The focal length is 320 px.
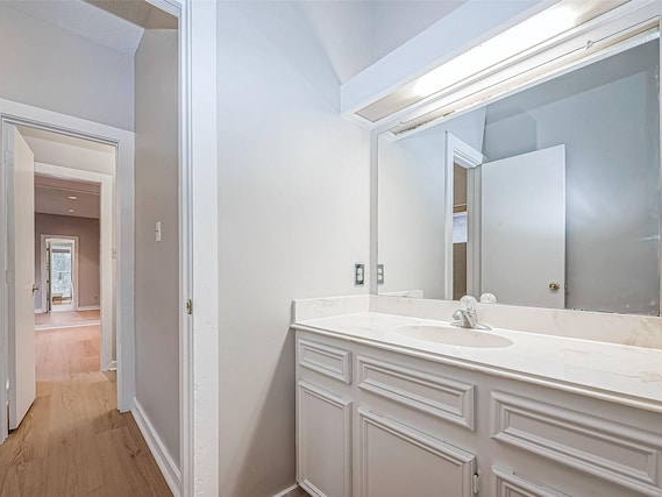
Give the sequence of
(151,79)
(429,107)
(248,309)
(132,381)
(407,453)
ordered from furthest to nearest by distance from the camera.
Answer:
1. (132,381)
2. (151,79)
3. (429,107)
4. (248,309)
5. (407,453)

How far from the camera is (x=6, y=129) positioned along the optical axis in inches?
75.1

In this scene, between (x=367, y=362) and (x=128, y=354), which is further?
(x=128, y=354)

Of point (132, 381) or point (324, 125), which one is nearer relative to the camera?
point (324, 125)

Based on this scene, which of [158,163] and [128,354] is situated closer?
[158,163]

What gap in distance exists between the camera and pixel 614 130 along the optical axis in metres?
1.14

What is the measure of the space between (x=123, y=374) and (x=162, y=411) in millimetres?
851

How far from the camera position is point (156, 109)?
5.98 ft

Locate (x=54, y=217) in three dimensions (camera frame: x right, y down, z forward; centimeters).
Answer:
(-657, -75, 732)

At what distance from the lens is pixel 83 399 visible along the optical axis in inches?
96.2

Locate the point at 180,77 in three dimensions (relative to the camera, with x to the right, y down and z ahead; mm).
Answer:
(-595, -677, 1238)

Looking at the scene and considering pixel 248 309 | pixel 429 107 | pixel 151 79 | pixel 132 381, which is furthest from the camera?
pixel 132 381

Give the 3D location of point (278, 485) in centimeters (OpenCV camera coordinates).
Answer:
(-24, 108, 144)

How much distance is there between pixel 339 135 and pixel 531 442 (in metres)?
1.52

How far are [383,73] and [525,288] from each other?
116 centimetres

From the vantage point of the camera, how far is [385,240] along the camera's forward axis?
1.86 meters

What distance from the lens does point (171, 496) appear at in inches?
57.0

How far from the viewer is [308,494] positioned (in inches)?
56.1

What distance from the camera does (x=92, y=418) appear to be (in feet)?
7.09

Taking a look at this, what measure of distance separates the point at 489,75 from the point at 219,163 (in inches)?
48.0

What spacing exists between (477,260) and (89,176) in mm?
3767

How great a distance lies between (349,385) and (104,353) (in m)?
3.08

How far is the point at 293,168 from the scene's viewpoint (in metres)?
1.52
